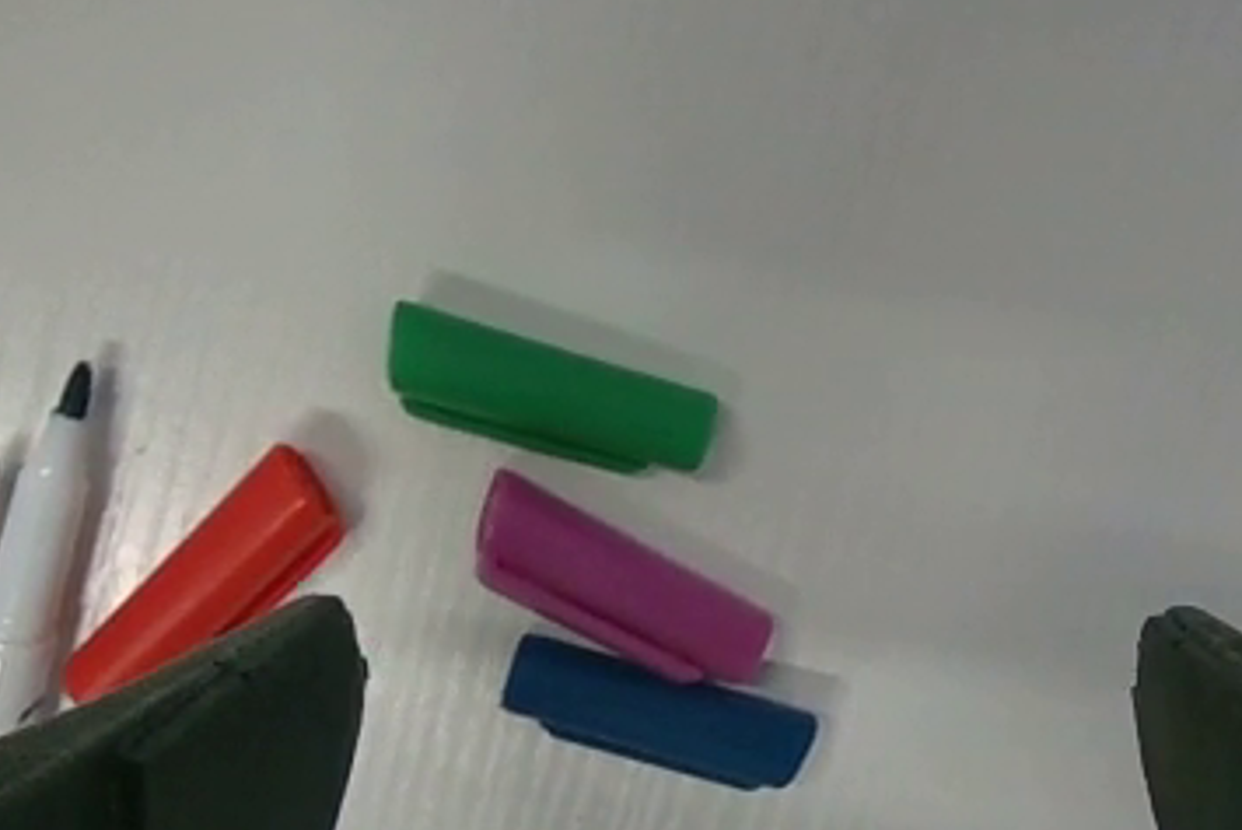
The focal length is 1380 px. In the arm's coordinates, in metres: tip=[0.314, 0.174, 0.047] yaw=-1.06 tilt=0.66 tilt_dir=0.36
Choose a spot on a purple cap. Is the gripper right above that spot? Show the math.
Purple cap: pixel (551, 558)
Where the gripper would land: (743, 517)
Offset right in the picture ≈ -0.026 m
Offset up in the picture ≈ -0.003 m
Picture right, in the arm's axes = (cos(yaw), sin(yaw)) = (cos(-1.06), sin(-1.06)) = (0.489, -0.872)
Picture up, in the arm's axes = (-sin(yaw), cos(yaw)) = (0.872, 0.489)
Move = offset right · picture right + offset up · picture up = -0.026 · (0.489, -0.872) + (-0.003) · (0.872, 0.489) = (-0.015, 0.021) m
New position = tip + move = (0.314, 0.174) + (-0.015, 0.021) = (0.299, 0.195) m
Distance to move = √((-0.015)² + 0.021²) = 0.026 m
Lined up (within 0.02 m)? 0.026 ≥ 0.02, so no
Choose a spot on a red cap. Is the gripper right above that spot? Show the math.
Red cap: pixel (278, 523)
Where the gripper would land: (743, 517)
Offset right in the picture ≈ -0.059 m
Offset up in the picture ≈ 0.003 m
Picture right, in the arm's axes = (cos(yaw), sin(yaw)) = (cos(-1.06), sin(-1.06)) = (0.489, -0.872)
Picture up, in the arm's axes = (-sin(yaw), cos(yaw)) = (0.872, 0.489)
Move = offset right · picture right + offset up · picture up = -0.059 · (0.489, -0.872) + 0.003 · (0.872, 0.489) = (-0.026, 0.053) m
New position = tip + move = (0.314, 0.174) + (-0.026, 0.053) = (0.288, 0.227) m
Distance to move = √((-0.026)² + 0.053²) = 0.059 m
Lined up (within 0.02 m)? 0.059 ≥ 0.02, so no
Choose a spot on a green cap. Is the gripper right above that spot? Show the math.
Green cap: pixel (474, 379)
Where the gripper would land: (743, 517)
Offset right in the picture ≈ -0.034 m
Offset up in the picture ≈ 0.020 m
Picture right, in the arm's axes = (cos(yaw), sin(yaw)) = (cos(-1.06), sin(-1.06)) = (0.489, -0.872)
Picture up, in the arm's axes = (-sin(yaw), cos(yaw)) = (0.872, 0.489)
Move = offset right · picture right + offset up · picture up = -0.034 · (0.489, -0.872) + 0.020 · (0.872, 0.489) = (0.001, 0.039) m
New position = tip + move = (0.314, 0.174) + (0.001, 0.039) = (0.315, 0.213) m
Distance to move = √(0.001² + 0.039²) = 0.039 m
Lined up (within 0.02 m)? 0.039 ≥ 0.02, so no
